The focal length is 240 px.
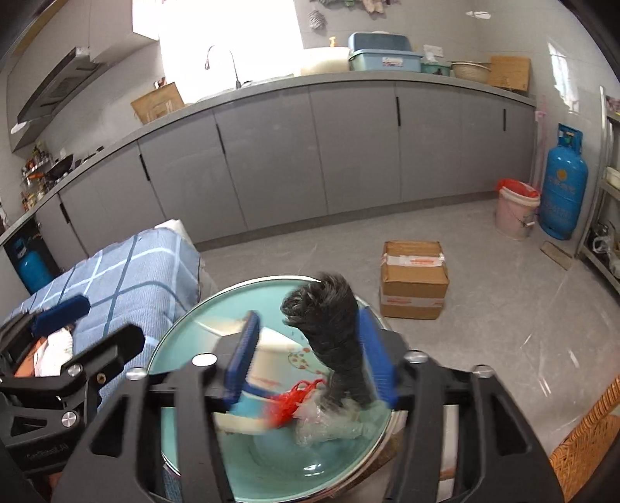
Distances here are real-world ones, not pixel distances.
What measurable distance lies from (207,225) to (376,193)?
2.908ft

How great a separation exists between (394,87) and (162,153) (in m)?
1.12

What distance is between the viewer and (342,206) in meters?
1.19

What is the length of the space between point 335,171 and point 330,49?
23.64 inches

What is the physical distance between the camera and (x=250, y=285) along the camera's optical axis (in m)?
0.25

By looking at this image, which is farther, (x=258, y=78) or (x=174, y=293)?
(x=258, y=78)

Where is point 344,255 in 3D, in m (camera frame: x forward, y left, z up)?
(1.062, -0.167, -0.005)

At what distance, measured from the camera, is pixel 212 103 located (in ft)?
2.68

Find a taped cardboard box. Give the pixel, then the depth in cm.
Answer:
[414,279], 64.1 cm

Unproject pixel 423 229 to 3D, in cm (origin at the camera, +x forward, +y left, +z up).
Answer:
(111.8, -59.7, 12.6)

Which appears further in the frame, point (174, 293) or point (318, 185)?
point (318, 185)

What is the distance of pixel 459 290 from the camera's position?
30.45 inches

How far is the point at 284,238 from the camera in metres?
1.25

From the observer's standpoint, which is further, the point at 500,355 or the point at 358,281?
the point at 358,281

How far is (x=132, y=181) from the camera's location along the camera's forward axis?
0.96 metres

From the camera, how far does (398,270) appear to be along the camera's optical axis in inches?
26.92

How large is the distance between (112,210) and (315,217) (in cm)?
117.3

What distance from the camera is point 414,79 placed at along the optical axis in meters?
0.81
